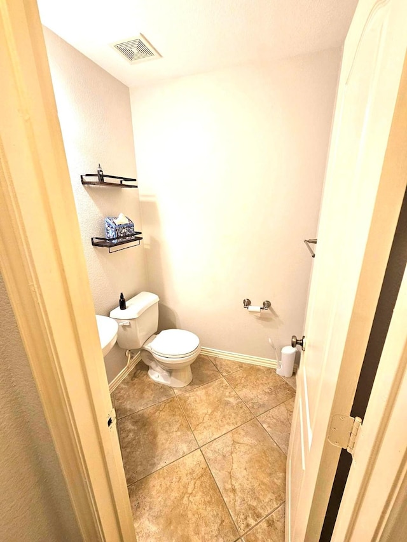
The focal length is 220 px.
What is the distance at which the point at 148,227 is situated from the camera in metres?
2.12

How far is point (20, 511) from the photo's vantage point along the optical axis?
1.70 feet

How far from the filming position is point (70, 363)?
1.63 feet

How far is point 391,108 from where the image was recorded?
1.13ft

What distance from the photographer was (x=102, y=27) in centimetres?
118

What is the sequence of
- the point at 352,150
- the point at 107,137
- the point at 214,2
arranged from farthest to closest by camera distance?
the point at 107,137
the point at 214,2
the point at 352,150

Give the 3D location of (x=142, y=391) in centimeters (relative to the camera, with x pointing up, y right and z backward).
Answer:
(-103, -52, -191)

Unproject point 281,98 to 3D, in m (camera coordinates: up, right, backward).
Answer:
(1.19, 0.53, -1.53)

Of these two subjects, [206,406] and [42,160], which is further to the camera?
[206,406]

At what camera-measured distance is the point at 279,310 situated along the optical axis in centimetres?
195

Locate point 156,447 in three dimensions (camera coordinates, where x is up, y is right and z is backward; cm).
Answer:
(-116, -31, -146)

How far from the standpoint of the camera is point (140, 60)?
1476 mm

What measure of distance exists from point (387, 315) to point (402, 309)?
191 millimetres

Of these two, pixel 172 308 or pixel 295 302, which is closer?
pixel 295 302

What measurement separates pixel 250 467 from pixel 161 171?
2.22 m

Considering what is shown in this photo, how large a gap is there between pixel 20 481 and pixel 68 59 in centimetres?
195

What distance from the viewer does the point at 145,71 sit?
1.59 m

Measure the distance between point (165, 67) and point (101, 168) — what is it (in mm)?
826

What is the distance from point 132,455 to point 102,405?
115cm

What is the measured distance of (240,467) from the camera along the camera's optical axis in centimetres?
134

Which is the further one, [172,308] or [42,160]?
[172,308]

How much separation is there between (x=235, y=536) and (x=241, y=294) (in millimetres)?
1442

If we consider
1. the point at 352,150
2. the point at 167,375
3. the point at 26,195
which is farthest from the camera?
the point at 167,375
